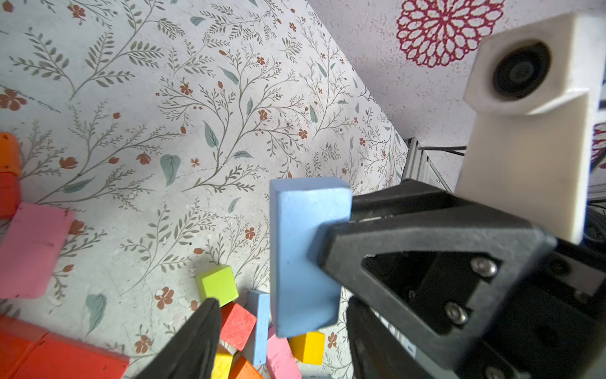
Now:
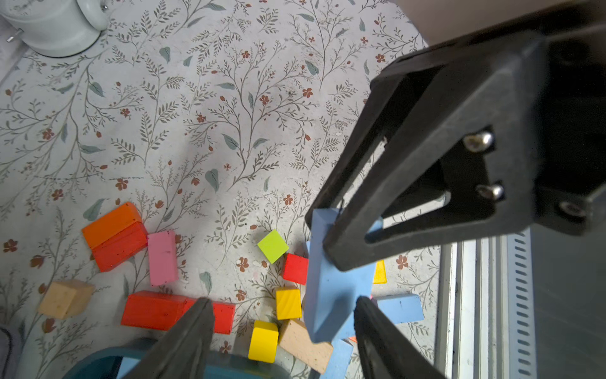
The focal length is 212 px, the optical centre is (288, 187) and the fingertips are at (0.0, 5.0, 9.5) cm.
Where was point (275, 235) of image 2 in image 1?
[227, 272]
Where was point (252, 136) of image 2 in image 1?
[236, 144]
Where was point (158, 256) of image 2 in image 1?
[25, 245]
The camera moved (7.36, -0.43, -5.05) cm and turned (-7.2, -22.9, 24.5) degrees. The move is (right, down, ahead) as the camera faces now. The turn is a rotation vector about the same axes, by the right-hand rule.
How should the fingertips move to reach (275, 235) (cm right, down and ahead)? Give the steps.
Match in image 1: (227, 272)
Lens distortion: small
Without the rotation = (227, 272) rotated by (7.2, 22.9, -24.5) degrees = (345, 242)
Disparity in x = 345 - 275 = 70 px
Pixels from centre = 345 - 288 = 57 px
Depth = (focal length * move right - pixels from centre * move ahead) / disparity = (212 * 7.36 - 57 * (-5.05)) / 70 = (1560.32 - (-287.85)) / 70 = 1848.17 / 70 = 26.4 cm
Right of the camera ≈ -1.6 cm
Down from the camera ≈ 5.6 cm
From the fingertips = (right, down, depth) - fingertips = (-1.6, 5.6, 26.4) - (0.0, 5.0, 9.5) = (-1.6, 0.6, 16.9) cm
Is that point where the fingertips would close? no
